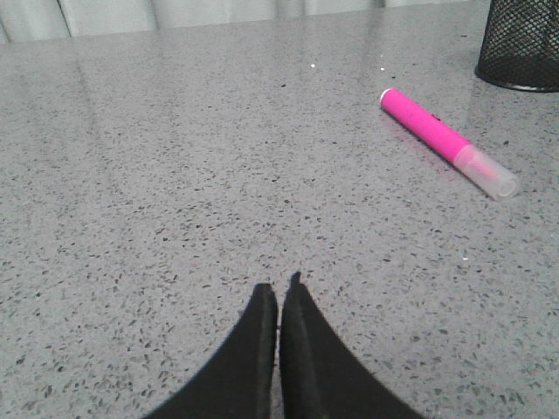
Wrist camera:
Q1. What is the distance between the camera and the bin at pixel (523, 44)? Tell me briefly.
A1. The camera is 34.3 centimeters from the bin at pixel (523, 44).

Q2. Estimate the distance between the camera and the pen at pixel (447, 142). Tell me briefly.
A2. Approximately 25.9 centimeters.

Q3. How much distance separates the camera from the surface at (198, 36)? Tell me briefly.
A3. 52.5 centimeters.

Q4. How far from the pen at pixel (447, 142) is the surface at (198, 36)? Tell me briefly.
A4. About 36.9 centimeters, straight-line.

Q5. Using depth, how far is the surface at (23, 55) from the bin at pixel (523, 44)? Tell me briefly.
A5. Approximately 51.5 centimeters.

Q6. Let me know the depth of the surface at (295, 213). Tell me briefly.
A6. Roughly 22.8 centimeters.

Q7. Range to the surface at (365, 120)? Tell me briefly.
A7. 31.7 centimeters or so.

